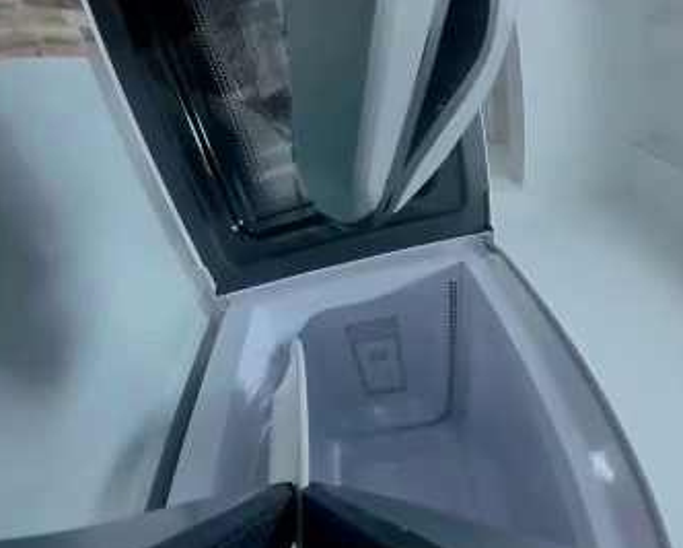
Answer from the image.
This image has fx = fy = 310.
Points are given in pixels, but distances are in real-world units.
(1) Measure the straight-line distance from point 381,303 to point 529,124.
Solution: 2.432 m
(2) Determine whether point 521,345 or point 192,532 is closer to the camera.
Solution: Point 192,532
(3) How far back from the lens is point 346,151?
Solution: 0.078 m
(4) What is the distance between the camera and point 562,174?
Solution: 2.169 m
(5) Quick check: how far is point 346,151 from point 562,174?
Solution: 2.792 m
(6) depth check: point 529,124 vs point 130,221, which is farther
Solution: Point 529,124
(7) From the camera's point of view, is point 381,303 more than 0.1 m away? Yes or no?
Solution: Yes
